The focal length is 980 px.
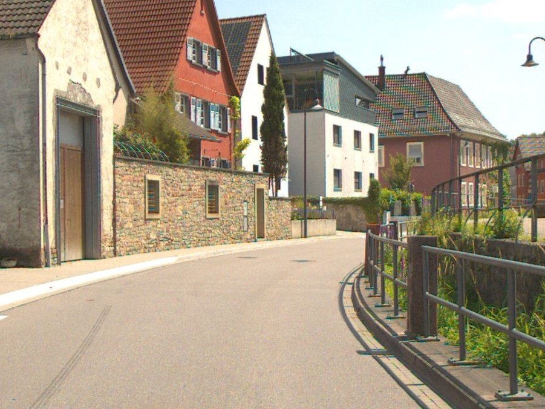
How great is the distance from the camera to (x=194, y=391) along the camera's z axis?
331 inches

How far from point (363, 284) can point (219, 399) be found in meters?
11.4

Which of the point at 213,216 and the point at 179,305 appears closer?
the point at 179,305

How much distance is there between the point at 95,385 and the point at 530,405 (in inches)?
149

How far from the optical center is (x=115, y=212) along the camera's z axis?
97.4 ft

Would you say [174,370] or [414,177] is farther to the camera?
[414,177]

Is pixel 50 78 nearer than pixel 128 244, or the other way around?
pixel 50 78

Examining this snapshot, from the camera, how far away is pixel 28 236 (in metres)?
24.1

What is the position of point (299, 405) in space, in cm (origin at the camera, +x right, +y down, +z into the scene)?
(22, 155, 789)

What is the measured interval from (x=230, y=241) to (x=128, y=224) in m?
9.86

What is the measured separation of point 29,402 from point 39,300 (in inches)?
366

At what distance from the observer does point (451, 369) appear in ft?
29.2

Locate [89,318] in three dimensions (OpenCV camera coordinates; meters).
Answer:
(-2.63, 1.57, 13.99)

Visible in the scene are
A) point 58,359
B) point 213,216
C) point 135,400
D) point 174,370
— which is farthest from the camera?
point 213,216

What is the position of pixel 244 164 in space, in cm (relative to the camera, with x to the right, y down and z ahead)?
(-141, -191, 4907)

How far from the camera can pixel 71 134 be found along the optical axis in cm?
2756

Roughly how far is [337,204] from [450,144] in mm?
20676

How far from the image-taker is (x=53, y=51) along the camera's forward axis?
25.1 metres

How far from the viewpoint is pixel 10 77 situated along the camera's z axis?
24.1 meters

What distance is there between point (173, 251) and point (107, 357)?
2237cm

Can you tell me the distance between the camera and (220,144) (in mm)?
46156

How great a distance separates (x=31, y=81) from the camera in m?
24.1

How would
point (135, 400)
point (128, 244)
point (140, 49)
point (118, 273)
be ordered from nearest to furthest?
point (135, 400) → point (118, 273) → point (128, 244) → point (140, 49)
